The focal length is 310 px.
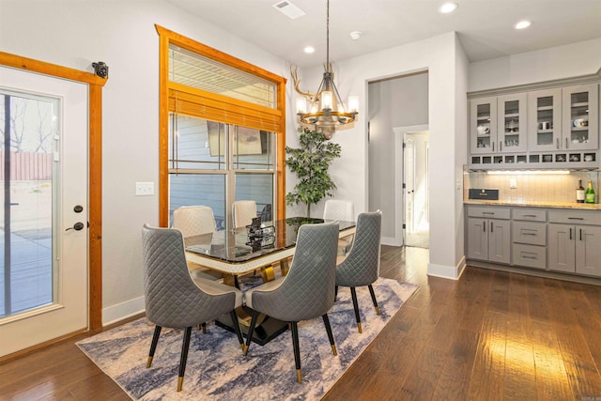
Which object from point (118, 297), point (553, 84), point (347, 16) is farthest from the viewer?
point (553, 84)

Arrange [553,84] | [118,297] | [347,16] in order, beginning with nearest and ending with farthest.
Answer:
[118,297] → [347,16] → [553,84]

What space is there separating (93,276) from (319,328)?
1974 millimetres

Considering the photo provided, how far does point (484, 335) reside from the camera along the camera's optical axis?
8.39 feet

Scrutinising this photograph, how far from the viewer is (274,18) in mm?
3564

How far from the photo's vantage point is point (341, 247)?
11.9 feet

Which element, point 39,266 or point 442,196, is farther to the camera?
point 442,196

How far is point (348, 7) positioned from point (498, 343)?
3416 millimetres

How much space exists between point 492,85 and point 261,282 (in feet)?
14.2

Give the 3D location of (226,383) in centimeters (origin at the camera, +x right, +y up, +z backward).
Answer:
(-45, -112, -192)

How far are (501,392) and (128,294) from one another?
9.90 ft

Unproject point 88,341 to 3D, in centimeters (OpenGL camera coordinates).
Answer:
(-166, -110, -246)

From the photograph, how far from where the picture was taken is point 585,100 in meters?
4.06

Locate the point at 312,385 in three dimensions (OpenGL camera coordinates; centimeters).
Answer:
(7, -112, -191)

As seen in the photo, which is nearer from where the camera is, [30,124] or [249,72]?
[30,124]

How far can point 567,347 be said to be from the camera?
2369 mm

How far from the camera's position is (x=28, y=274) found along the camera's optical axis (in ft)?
7.82

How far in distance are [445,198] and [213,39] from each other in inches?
136

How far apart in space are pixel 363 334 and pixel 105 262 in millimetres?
2301

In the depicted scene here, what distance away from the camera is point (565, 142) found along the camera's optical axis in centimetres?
414

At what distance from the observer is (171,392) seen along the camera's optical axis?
1.84m

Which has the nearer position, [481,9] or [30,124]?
[30,124]

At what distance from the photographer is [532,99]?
14.2 ft
